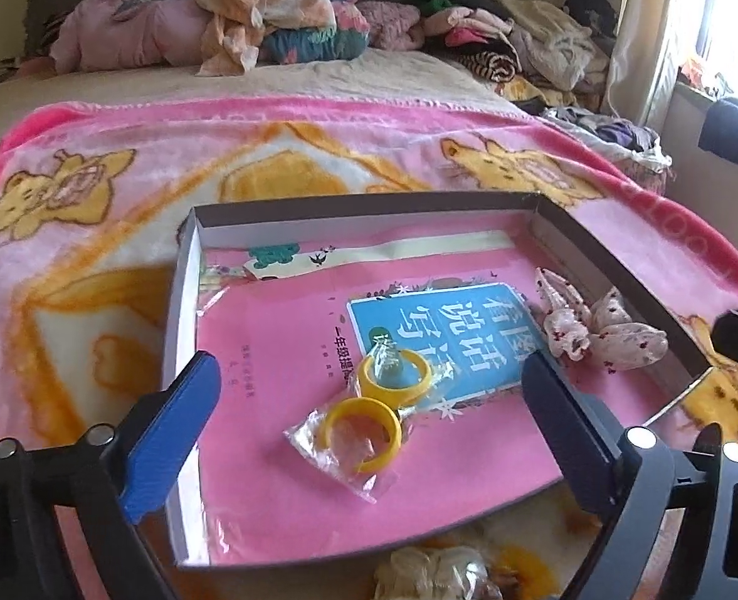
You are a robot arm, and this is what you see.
What is the depth value of the shallow box at 180,291?
195 mm
What is the depth value of point 594,60?
1264 mm
Quick one: depth of point 378,580?
123 mm
Please identify which of point 601,49 and point 681,303 is nearest the camera.
Point 681,303
Which is closer: point 415,213, point 367,71?
Point 415,213
distance from camera to point 340,244?
292 mm
